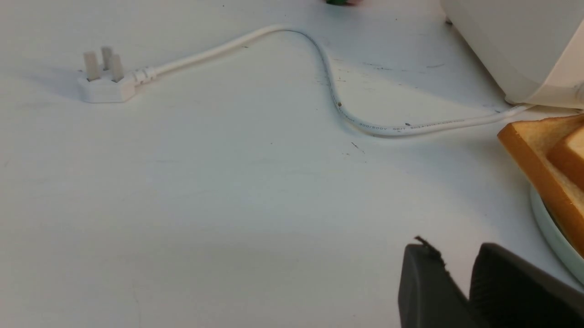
The camera sees pixel (138, 303) at a depth of 20 centimeters.
The z-distance from the camera to pixel (96, 188) is 24 centimeters.
The distance between the lens and pixel (207, 224) is 24 centimeters.
Between pixel (564, 151) and pixel (44, 202), the nearer to the camera turns out to be pixel (44, 202).
The real-world distance between pixel (44, 202) and pixel (282, 281) is approximately 14 centimeters.
Pixel (282, 281) lies at roughly 22 centimeters from the camera.
The range from the camera to pixel (302, 246) is 24 centimeters.
